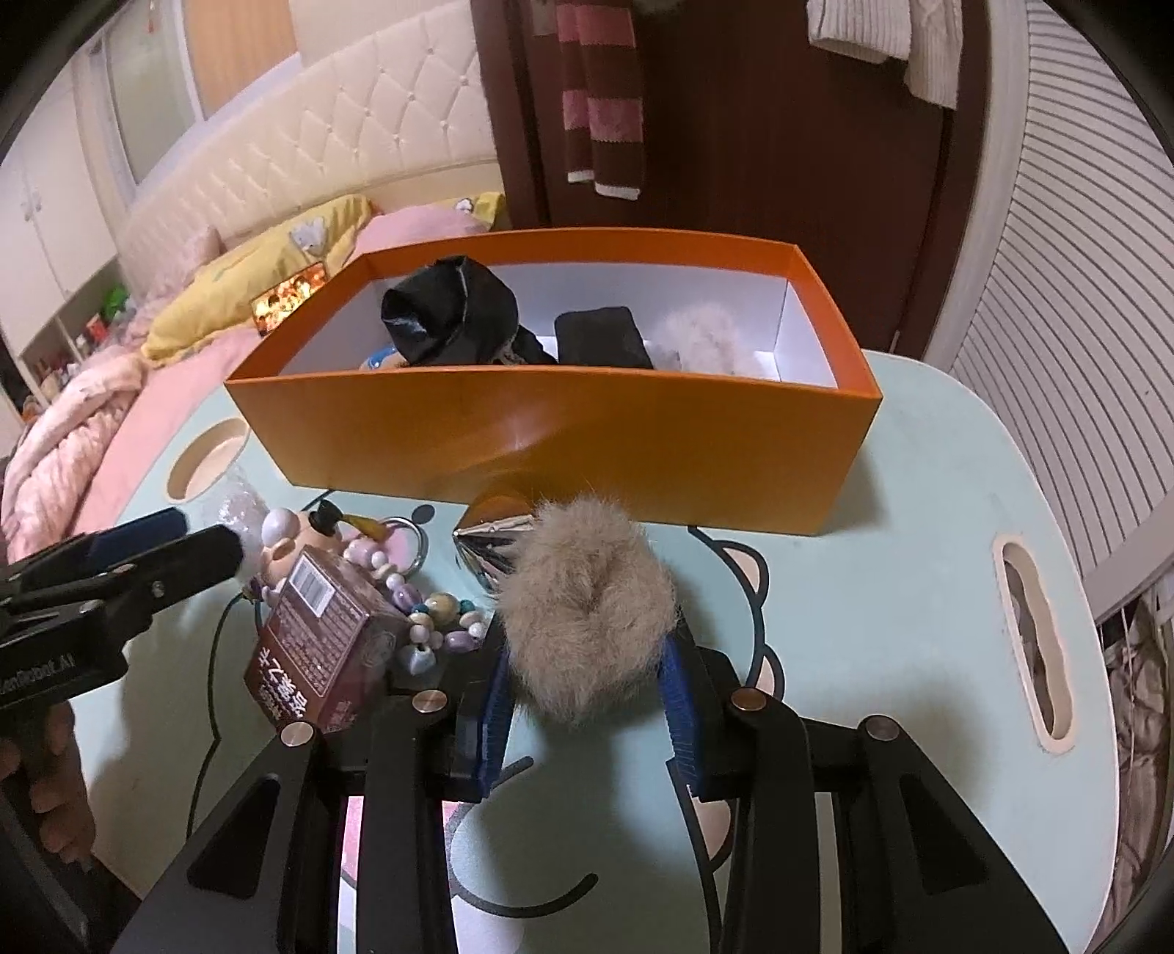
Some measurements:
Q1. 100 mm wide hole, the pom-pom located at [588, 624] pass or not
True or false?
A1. True.

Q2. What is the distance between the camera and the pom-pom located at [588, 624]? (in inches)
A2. Looks like 4 in.

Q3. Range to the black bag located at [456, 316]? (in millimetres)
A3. Somewhere near 156 mm.

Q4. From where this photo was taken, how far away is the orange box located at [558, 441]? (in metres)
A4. It's 0.14 m away.

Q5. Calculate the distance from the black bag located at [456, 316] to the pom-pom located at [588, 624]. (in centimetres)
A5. Best guess: 12 cm.

